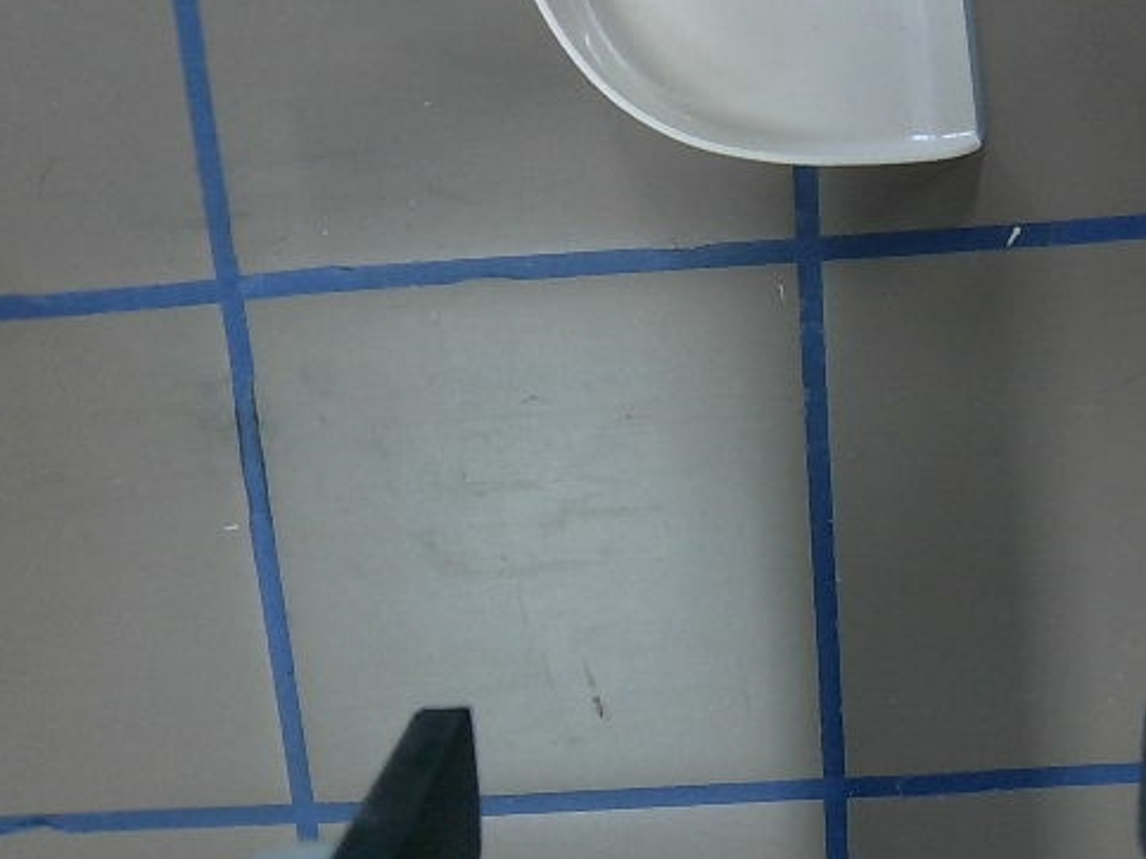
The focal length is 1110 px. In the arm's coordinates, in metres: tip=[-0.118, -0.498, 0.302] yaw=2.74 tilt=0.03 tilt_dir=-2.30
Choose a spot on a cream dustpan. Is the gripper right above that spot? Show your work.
Cream dustpan: pixel (774, 17)
Spot straight below the gripper: (766, 403)
Gap right in the picture ≈ 0.004 m
Gap up in the picture ≈ 0.152 m
Picture right, in the arm's axes = (cos(yaw), sin(yaw)) = (cos(2.74), sin(2.74)) = (-0.920, 0.391)
Picture up, in the arm's axes = (-sin(yaw), cos(yaw)) = (-0.391, -0.920)
Move = gap right × picture right + gap up × picture up = 0.004 × (-0.920, 0.391) + 0.152 × (-0.391, -0.920) = (-0.063, -0.138) m
New position = tip + move = (-0.118, -0.498) + (-0.063, -0.138) = (-0.181, -0.636) m
Distance to move = √((-0.063)² + (-0.138)²) = 0.152 m
Lined up (within 0.02 m)? 0.152 ≥ 0.02, so no
